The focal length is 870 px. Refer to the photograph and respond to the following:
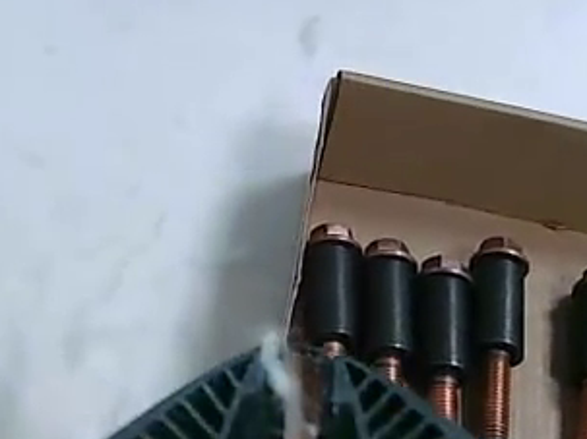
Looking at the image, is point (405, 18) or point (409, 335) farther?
point (405, 18)

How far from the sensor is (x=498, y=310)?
0.916 ft

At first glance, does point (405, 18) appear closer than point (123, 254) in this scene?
No

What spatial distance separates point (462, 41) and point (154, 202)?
0.565 feet

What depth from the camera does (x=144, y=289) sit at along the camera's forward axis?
0.29 m

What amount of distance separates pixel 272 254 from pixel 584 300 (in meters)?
0.11

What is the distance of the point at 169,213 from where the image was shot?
1.031 ft

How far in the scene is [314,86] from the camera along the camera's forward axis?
0.37 m

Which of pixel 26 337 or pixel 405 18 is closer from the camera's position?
pixel 26 337

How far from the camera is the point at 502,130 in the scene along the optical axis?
0.30m

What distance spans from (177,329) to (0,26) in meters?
0.17

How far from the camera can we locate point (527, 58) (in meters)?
0.40

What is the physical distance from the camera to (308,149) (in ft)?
1.13

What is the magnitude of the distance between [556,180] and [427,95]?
0.06 metres

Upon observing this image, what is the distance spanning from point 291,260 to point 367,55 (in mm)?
124

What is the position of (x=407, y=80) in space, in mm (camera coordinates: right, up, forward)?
(50, 61, 380)

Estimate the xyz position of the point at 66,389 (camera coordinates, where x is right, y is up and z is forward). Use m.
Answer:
(-0.067, -0.051, 0.264)

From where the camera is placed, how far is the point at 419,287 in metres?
0.29

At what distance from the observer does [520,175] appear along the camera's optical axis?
315 millimetres

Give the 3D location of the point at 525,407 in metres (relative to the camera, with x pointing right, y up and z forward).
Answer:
(0.075, -0.061, 0.278)

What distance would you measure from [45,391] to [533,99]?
0.24 metres
